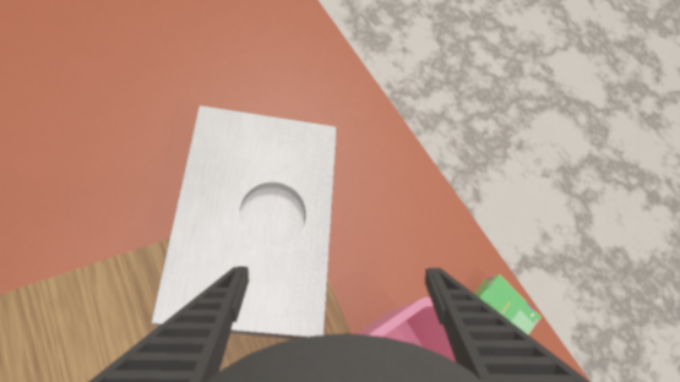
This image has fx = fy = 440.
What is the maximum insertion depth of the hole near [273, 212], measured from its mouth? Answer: ~0.013 m
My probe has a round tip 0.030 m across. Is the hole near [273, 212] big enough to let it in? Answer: yes
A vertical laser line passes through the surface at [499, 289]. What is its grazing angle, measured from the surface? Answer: ~89°
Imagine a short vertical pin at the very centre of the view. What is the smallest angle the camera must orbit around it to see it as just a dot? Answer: ~26°
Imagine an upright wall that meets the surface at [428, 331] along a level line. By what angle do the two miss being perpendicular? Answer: ~90°
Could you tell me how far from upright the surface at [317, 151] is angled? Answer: ~90°
